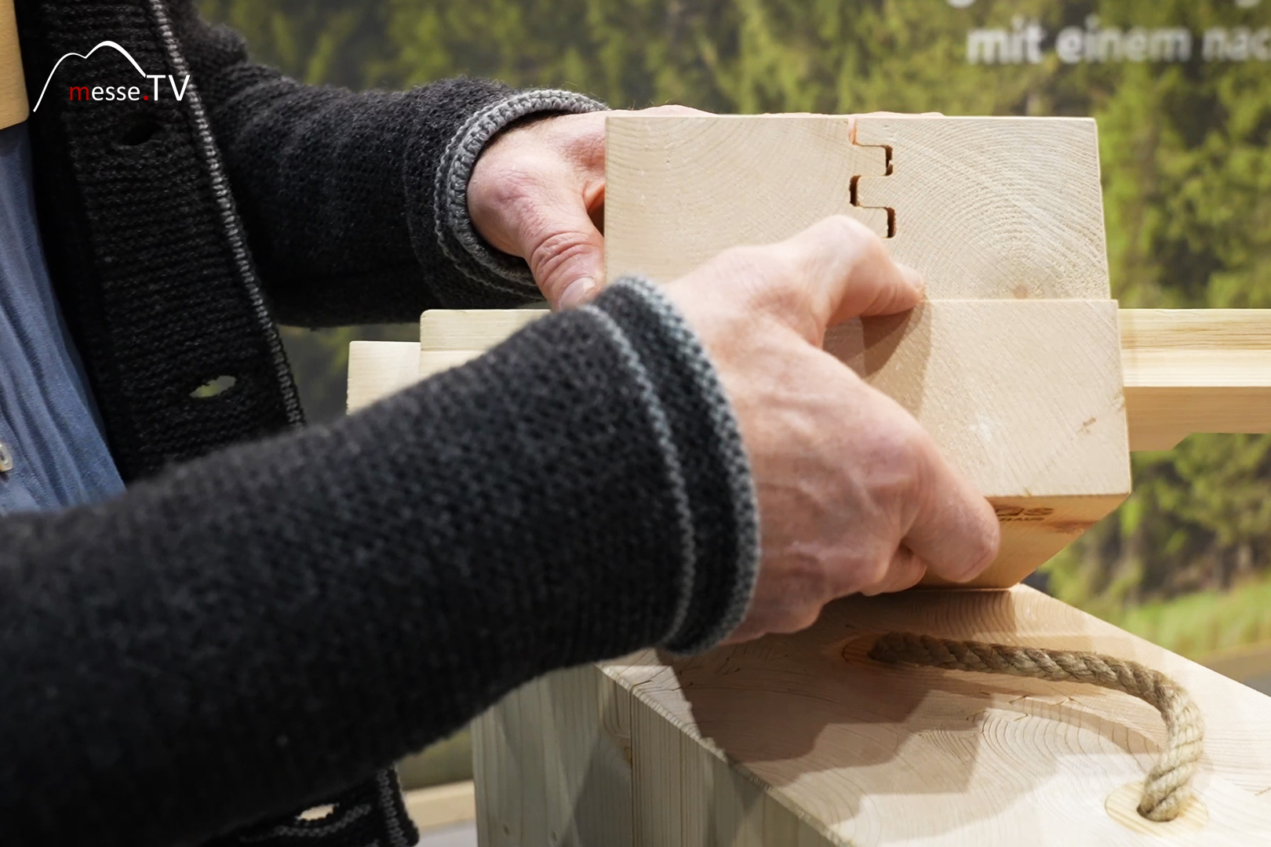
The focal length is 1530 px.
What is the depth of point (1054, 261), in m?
0.523
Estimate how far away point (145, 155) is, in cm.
61.4
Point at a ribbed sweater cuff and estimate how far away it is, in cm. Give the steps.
Pixel: (692, 462)
Edge pixels: (643, 281), (731, 630)
Span in the image = sqrt((731 - 643)^2 + (630 - 281)^2) = 360 px
Real span: about 9.8 cm
Distance = focal length * real span / span in the image = 1530 * 9.8 / 360 = 41.7 cm
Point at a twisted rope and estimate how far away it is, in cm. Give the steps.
Pixel: (1077, 670)
Edge pixels: (887, 634), (1201, 750)
Span in the image = sqrt((1201 - 887)^2 + (750 - 634)^2) = 335 px
Real span: about 11.4 cm
Distance = focal length * real span / span in the image = 1530 * 11.4 / 335 = 52.1 cm
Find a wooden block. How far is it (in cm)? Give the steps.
Pixel: (838, 173)
Edge pixels: (607, 178), (1100, 210)
Span in the image = sqrt((1100 - 607)^2 + (210 - 178)^2) = 494 px
Real span: about 16.9 cm
Distance = focal length * real span / span in the image = 1530 * 16.9 / 494 = 52.3 cm
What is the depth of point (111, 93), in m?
0.596
